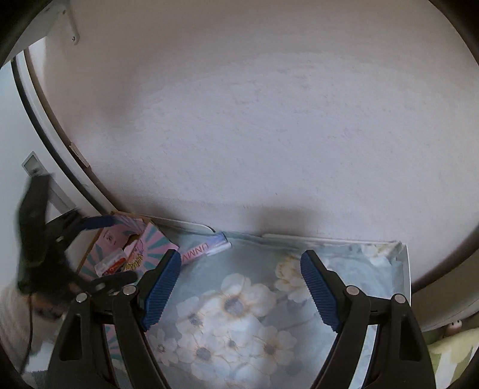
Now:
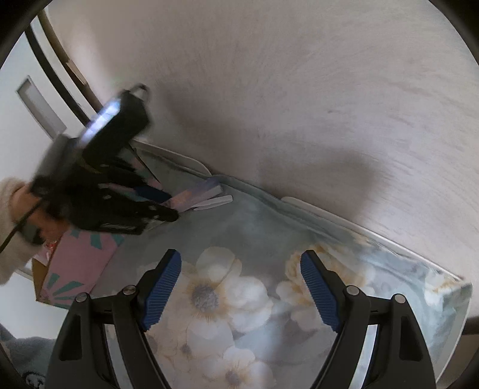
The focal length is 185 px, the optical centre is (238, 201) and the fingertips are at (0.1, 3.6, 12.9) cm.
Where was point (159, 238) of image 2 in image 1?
[189, 280]
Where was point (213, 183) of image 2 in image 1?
[216, 237]
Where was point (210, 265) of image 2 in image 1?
[230, 286]
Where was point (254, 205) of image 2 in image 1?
[245, 244]
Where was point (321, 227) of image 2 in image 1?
[288, 245]
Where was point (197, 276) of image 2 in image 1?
[224, 295]
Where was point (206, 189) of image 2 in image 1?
[212, 242]
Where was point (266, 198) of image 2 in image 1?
[252, 238]
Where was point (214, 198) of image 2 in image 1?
[219, 246]
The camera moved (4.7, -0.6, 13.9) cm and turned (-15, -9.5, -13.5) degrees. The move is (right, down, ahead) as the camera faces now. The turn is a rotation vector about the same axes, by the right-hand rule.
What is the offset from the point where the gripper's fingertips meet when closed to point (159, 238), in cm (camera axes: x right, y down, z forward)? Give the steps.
In image 1: (189, 280)
Lens distortion: small
Corrected for the turn = (189, 280) rotated by (15, 9.5, 13.5) degrees = (213, 217)
Shift in x = 213 − 159 = 54 px
Pixels from centre = 213 − 238 = -25 px
Depth = (focal length × move right − pixels from centre × move ahead) ÷ shift = (185 × 4.7 − (-25) × 13.9) ÷ 54 = (869.5 − (-347.5)) ÷ 54 = 1217 ÷ 54 = 22.5 cm
Right of the camera ≈ -10.5 cm
Down from the camera ≈ 4.9 cm
Offset = (right, down, depth) − fingertips = (-10.5, 4.9, 22.5) − (0.1, 3.6, 12.9) = (-10.6, 1.3, 9.6) cm
Between the fingers? no
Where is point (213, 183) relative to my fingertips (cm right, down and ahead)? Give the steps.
In image 1: (216, 237)
Lens distortion: small
Corrected for the turn = (216, 237) rotated by (15, 9.5, 13.5) degrees = (245, 186)
Shift in x = 245 − 213 = 32 px
Pixels from centre = 245 − 238 = 7 px
Depth = (focal length × move right − pixels from centre × move ahead) ÷ shift = (185 × 4.7 − 7 × 13.9) ÷ 32 = (869.5 − 97.3) ÷ 32 = 772.2 ÷ 32 = 24.1 cm
Right of the camera = (x − centre x) × depth ÷ focal length = (213 − 238) × 24.1 ÷ 185 = -3.3 cm
Down from the camera = (y − centre y) × depth ÷ focal length = (183 − 201) × 24.1 ÷ 185 = -2.3 cm
Offset = (right, down, depth) − fingertips = (-3.3, -2.3, 24.1) − (0.1, 3.6, 12.9) = (-3.4, -5.9, 11.2) cm
Between the fingers? no
